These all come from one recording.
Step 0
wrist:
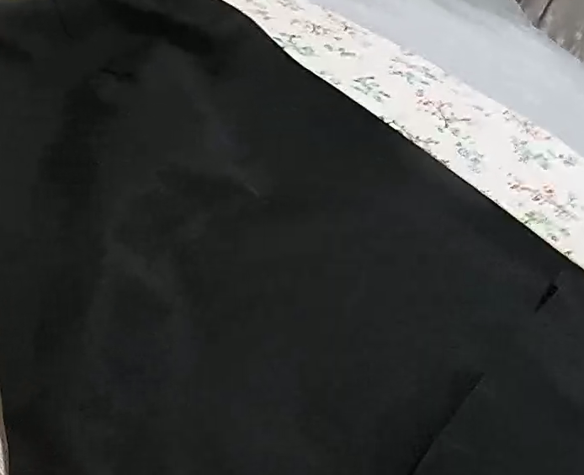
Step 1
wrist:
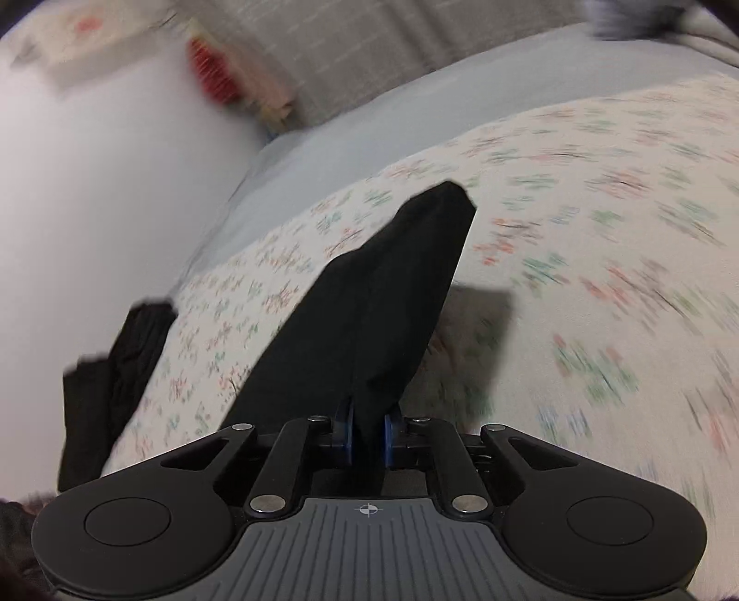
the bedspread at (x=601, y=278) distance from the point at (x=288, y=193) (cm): 68.3
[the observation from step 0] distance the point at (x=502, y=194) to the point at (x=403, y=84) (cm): 14.6
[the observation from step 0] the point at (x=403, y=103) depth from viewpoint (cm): 42.4
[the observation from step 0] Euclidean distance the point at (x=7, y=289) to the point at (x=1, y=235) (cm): 2.5
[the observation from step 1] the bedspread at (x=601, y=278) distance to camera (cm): 18.1
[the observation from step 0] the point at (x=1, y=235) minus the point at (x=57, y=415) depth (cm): 4.3
